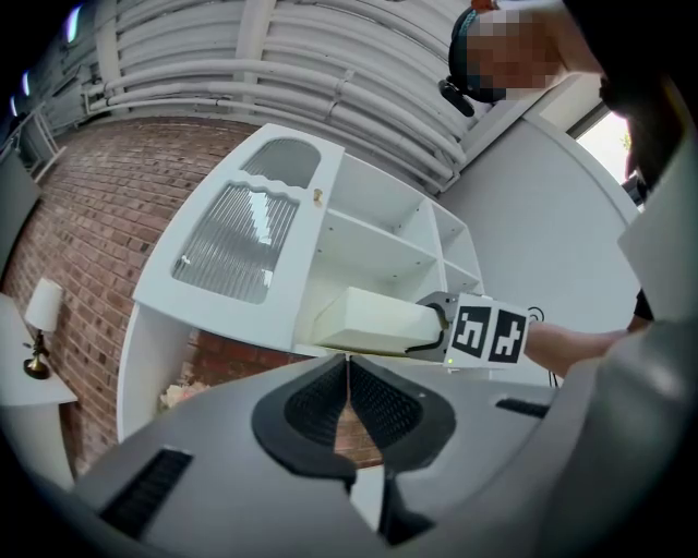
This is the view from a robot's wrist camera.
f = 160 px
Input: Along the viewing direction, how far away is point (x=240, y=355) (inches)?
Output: 17.7 in
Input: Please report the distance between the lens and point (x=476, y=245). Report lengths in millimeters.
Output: 999 mm
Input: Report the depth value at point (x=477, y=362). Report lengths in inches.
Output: 4.8 in
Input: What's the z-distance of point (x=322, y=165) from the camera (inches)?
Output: 16.5 in
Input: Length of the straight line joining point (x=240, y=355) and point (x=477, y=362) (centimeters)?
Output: 60.1 cm
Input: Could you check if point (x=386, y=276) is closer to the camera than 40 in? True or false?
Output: True
